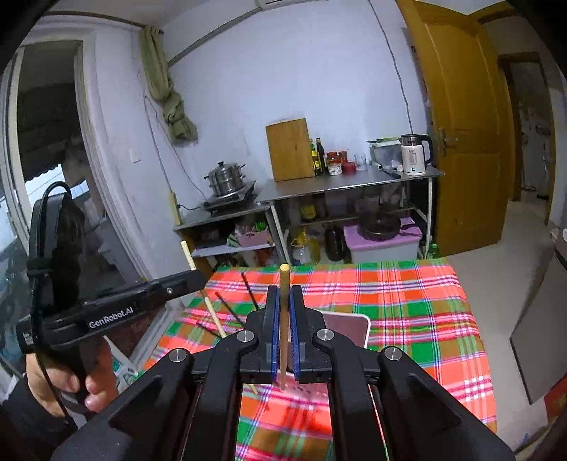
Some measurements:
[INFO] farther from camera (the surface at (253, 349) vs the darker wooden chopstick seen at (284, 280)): The darker wooden chopstick seen at (284, 280)
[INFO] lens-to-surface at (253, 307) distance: 21.0 inches
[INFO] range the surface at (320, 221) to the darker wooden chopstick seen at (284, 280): 60.9 inches
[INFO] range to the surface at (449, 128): 37.3 inches
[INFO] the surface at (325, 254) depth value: 74.6 inches
